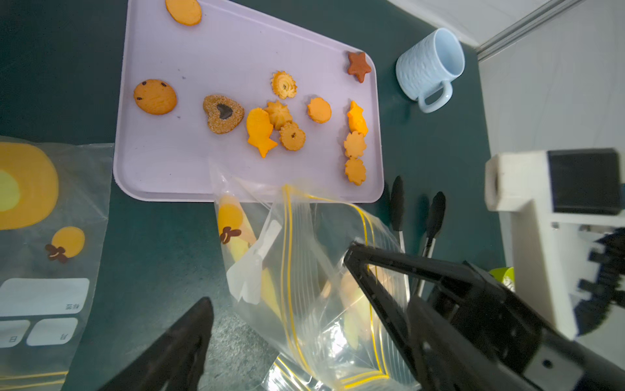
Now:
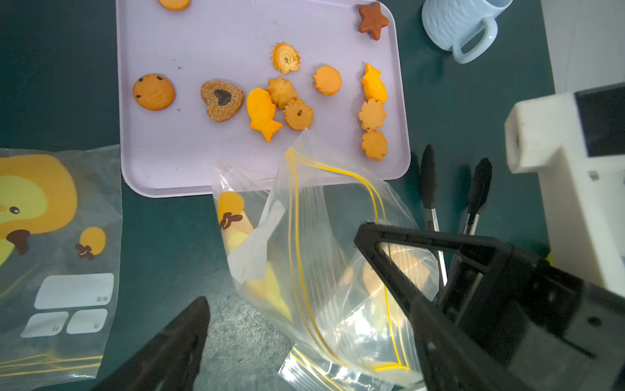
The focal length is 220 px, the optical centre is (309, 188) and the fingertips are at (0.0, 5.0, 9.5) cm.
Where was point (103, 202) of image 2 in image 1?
[87, 200]
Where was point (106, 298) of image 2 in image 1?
[78, 306]
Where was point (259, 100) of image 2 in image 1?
[259, 119]
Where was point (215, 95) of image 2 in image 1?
[217, 109]
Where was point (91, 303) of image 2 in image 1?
[59, 311]
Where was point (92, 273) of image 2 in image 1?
[64, 277]
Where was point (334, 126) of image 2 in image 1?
[322, 151]
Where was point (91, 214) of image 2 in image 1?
[71, 213]
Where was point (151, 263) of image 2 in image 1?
[132, 270]
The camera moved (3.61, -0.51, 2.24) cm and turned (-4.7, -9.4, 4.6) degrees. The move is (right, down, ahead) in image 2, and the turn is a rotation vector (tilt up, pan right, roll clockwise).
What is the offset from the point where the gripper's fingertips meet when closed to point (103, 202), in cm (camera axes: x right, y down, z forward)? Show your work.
Same point in image 1: (87, 200)
Lens distortion: small
Corrected for the turn = (87, 200) rotated by (4.7, 9.4, -4.6) degrees = (151, 196)
Shift in x = 151 - 103 = 48 px
Pixels from centre = 151 - 309 = -158 px
Depth = (focal length * move right - pixels from centre * move ahead) / shift = (220 * 3.61 - (-158) * 2.24) / 48 = (794.2 - (-353.92)) / 48 = 1148.12 / 48 = 23.9 cm
Right of the camera ~ -22.5 cm
Down from the camera ~ 1.4 cm
Offset = (right, down, depth) - fingertips = (-22.5, 1.4, 23.9) - (0.0, 5.0, 9.5) = (-22.5, -3.6, 14.4) cm
Between the fingers? no
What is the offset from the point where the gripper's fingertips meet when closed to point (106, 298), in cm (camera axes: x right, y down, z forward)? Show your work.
Same point in image 1: (78, 306)
Lens distortion: small
Corrected for the turn = (78, 306) rotated by (4.7, 9.4, -4.6) degrees = (157, 284)
Shift in x = 157 - 106 = 51 px
Pixels from centre = 157 - 309 = -152 px
Depth = (focal length * move right - pixels from centre * move ahead) / shift = (220 * 3.61 - (-152) * 2.24) / 51 = (794.2 - (-340.48)) / 51 = 1134.68 / 51 = 22.2 cm
Right of the camera ~ -20.5 cm
Down from the camera ~ 10.5 cm
Offset = (right, down, depth) - fingertips = (-20.5, 10.5, 22.2) - (0.0, 5.0, 9.5) = (-20.5, 5.5, 12.7) cm
Between the fingers? no
